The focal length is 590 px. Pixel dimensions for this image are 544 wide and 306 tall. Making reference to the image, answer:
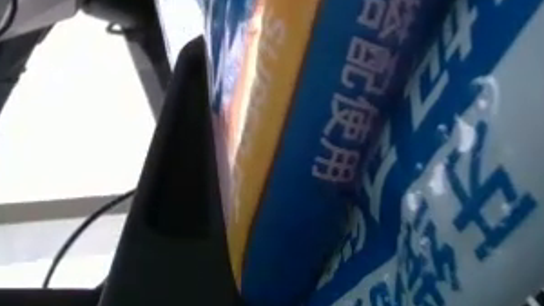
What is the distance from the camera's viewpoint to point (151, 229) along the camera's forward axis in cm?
8.6

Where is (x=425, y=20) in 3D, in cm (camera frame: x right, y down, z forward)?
(1.5, -1.3, 6.0)

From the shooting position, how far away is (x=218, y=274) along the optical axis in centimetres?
8.2

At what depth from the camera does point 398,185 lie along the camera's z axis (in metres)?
0.062

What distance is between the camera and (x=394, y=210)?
0.208 feet

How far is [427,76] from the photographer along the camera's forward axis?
2.34 inches

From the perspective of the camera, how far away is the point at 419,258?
0.208 ft

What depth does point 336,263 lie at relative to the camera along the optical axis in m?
0.075

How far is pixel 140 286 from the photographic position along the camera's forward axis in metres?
0.080

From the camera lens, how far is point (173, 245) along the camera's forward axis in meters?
0.084
